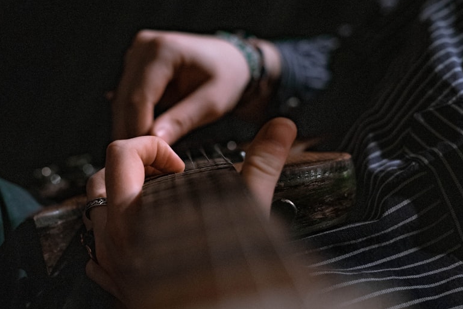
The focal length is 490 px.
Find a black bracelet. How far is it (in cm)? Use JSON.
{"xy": [249, 57], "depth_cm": 48.8}
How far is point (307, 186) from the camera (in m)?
0.258
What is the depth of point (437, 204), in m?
0.299
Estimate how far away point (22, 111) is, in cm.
57.3
